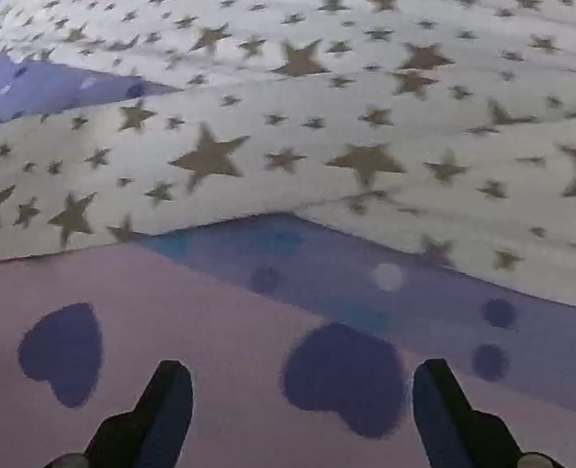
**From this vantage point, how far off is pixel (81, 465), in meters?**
around 0.074 m

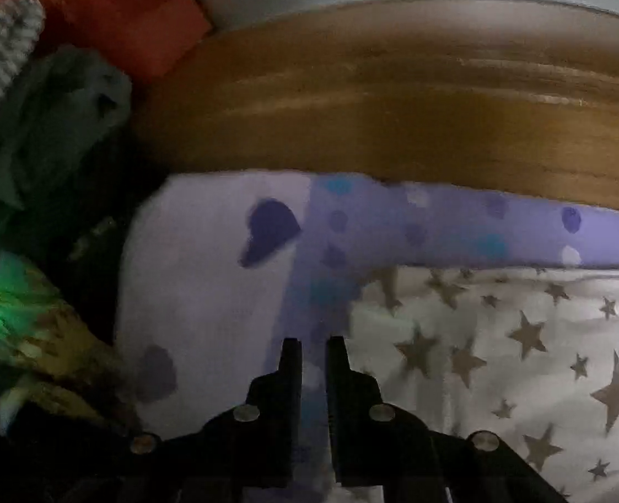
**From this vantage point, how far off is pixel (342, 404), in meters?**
around 0.087 m

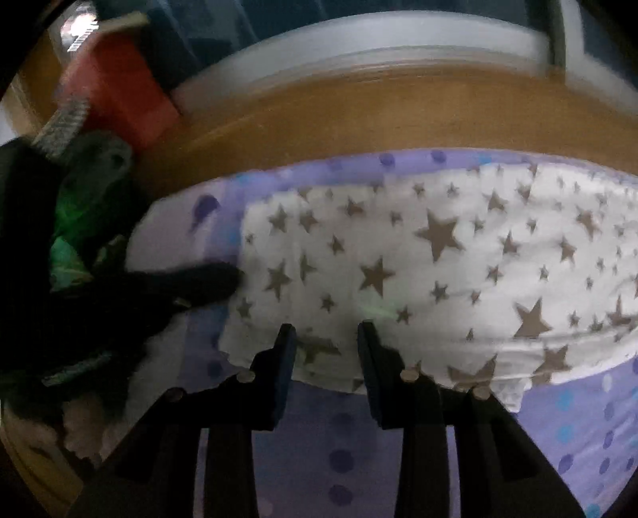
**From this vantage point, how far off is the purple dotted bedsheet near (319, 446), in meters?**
around 0.092 m

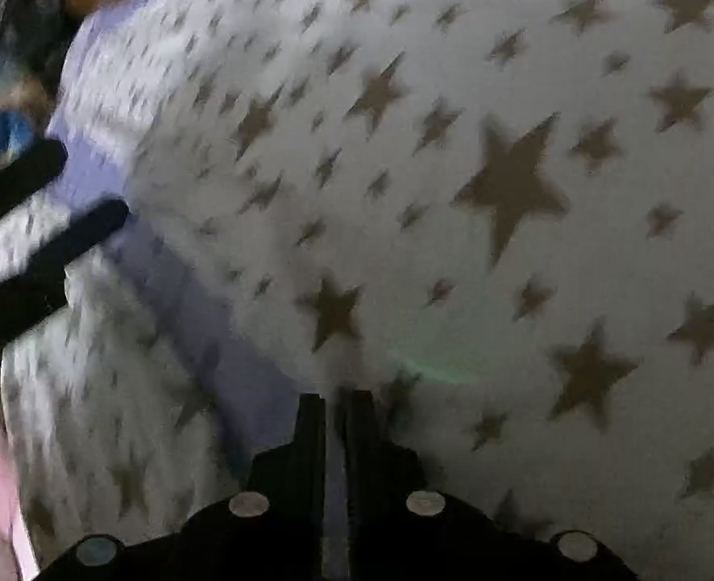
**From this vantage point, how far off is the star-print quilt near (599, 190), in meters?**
around 0.098 m

